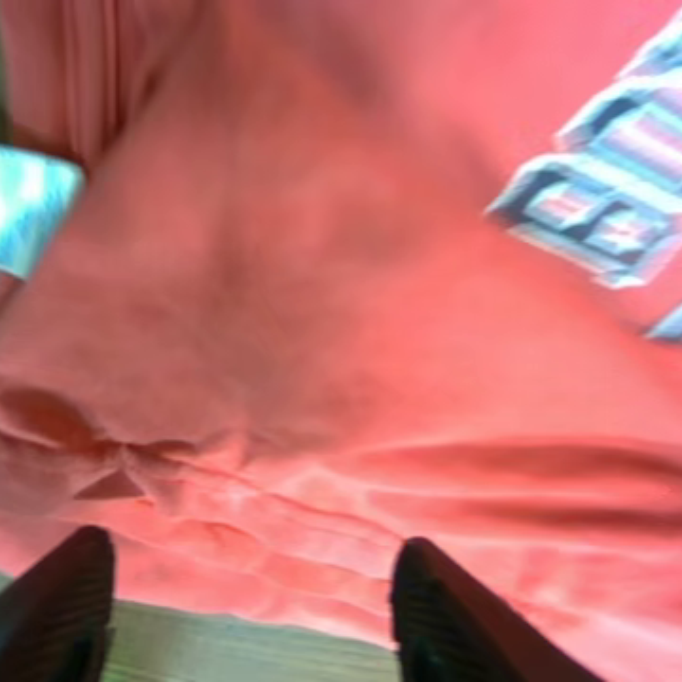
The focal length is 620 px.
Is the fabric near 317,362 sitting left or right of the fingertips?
Hmm, right.
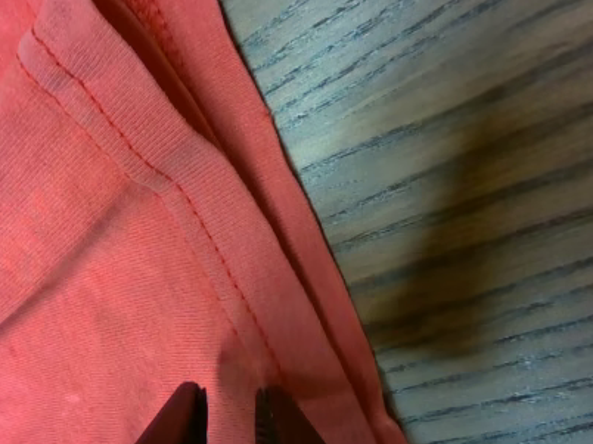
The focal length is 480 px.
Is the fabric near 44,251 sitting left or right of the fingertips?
Hmm, left.
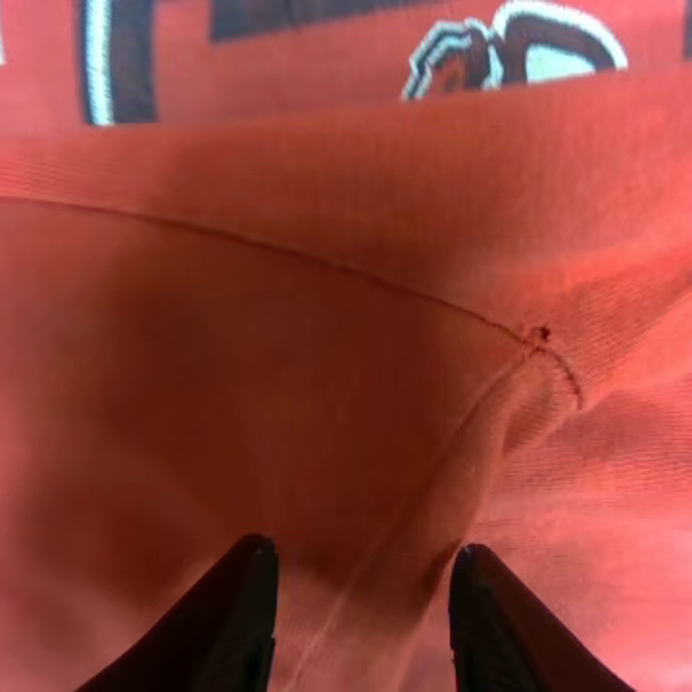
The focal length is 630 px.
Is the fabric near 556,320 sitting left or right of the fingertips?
Hmm, right.
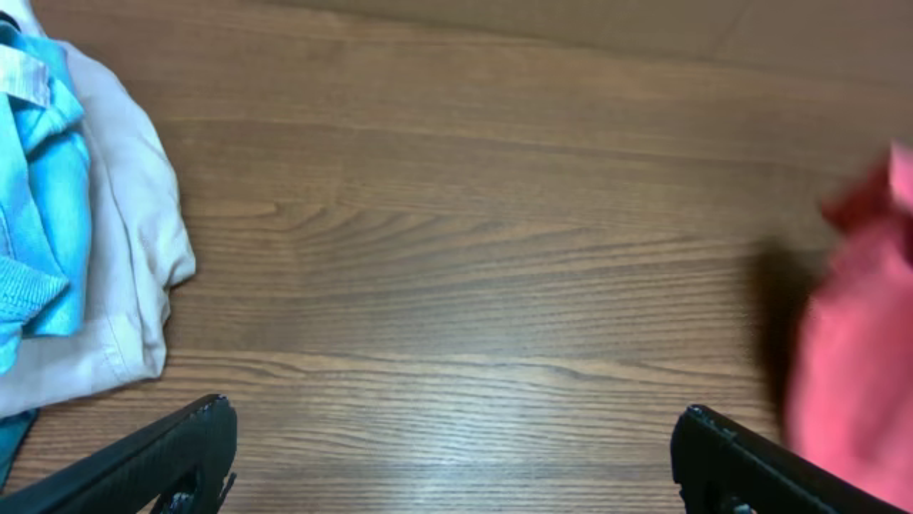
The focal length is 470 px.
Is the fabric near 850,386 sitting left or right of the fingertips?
Hmm, right.
